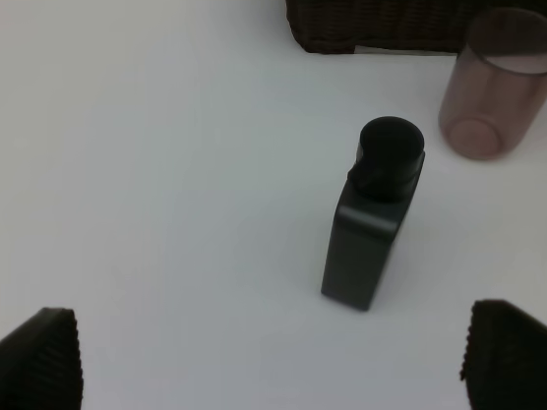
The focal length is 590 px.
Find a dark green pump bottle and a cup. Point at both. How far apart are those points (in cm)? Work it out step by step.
Dark green pump bottle: at (374, 213), depth ≈ 29.7 cm
Cup: at (503, 86), depth ≈ 37.7 cm
Gap in the image plane ≈ 12.2 cm
Depth gap = 37.7 − 29.7 = 8.0 cm
Straight-line distance = √(gap in the image plane² + depth gap²) = √(12.2² + 8.0²) = 14.6 cm
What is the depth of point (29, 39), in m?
0.518
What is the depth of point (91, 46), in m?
0.514
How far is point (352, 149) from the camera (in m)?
0.455
